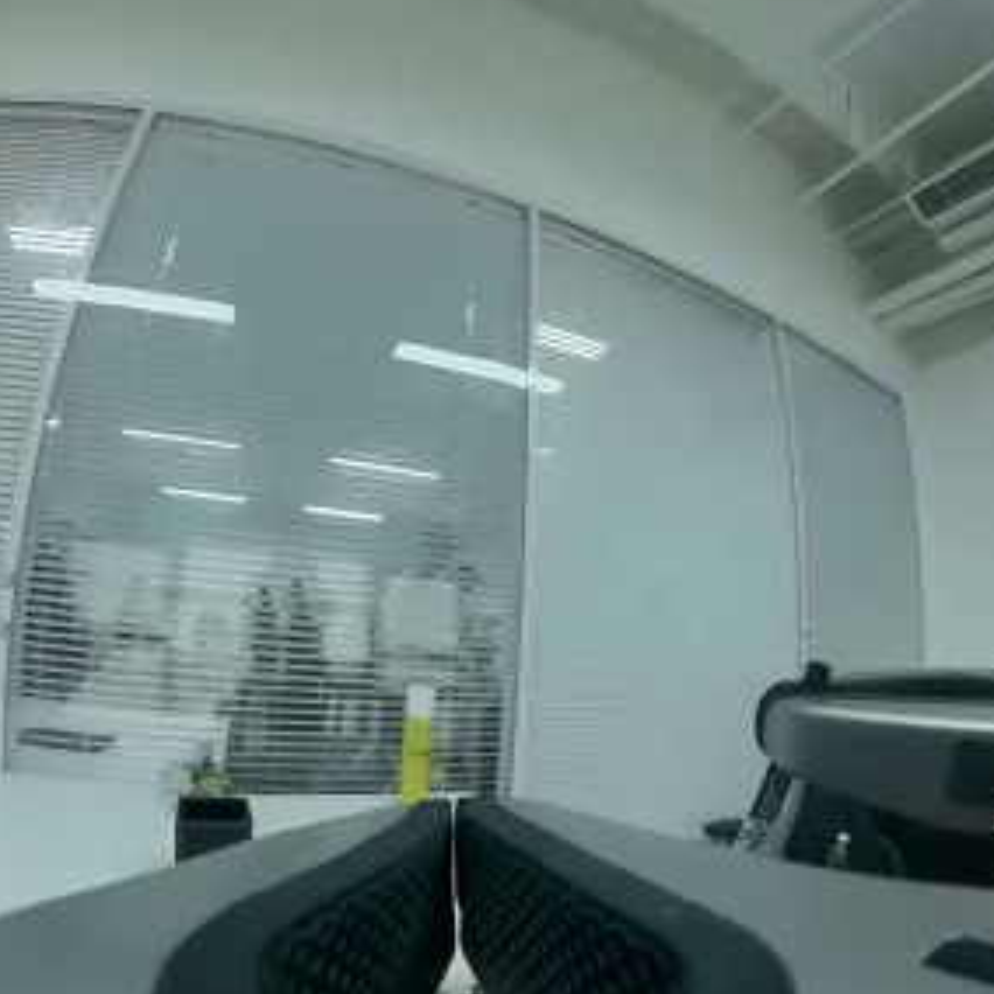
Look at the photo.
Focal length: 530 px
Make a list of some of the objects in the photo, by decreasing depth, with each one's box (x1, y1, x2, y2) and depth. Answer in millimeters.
yellow bottle: [399, 686, 434, 805]; 972 mm
black box: [175, 794, 252, 861]; 525 mm

